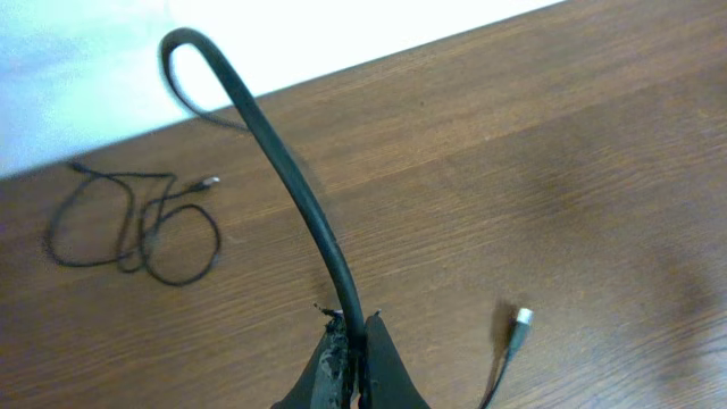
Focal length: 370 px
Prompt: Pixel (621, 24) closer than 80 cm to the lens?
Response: Yes

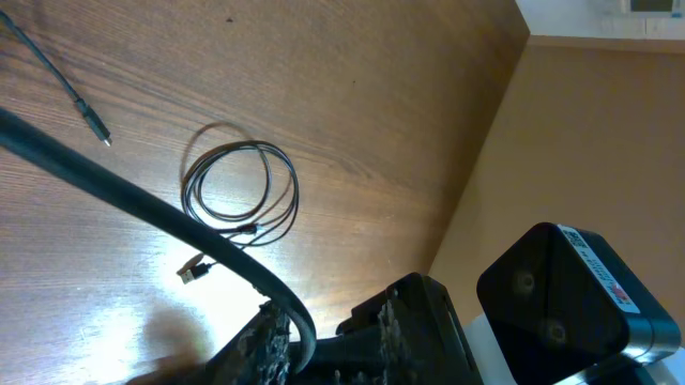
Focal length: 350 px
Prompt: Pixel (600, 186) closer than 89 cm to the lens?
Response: Yes

